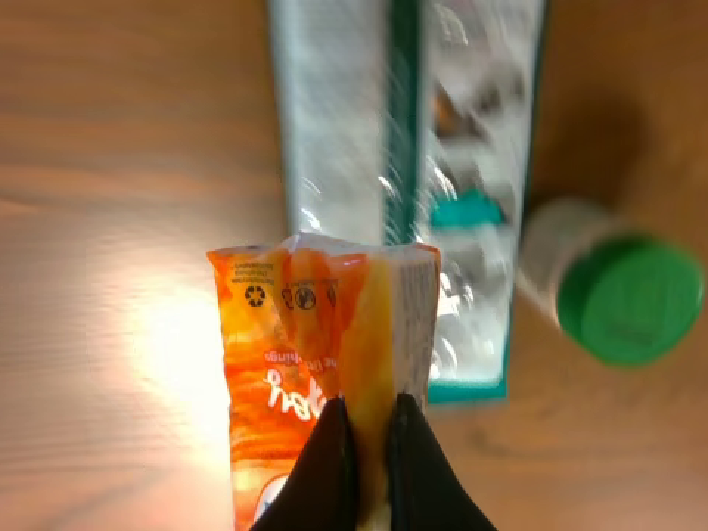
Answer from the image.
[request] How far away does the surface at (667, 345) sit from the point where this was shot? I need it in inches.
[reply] 9.1 inches.
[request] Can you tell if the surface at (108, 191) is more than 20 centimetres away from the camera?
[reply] Yes.
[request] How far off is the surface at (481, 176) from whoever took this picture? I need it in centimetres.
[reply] 25.8 centimetres.
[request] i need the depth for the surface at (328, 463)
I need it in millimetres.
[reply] 68 millimetres.
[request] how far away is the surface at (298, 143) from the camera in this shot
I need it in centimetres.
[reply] 24.0 centimetres.
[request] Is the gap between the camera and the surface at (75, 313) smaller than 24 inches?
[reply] Yes.
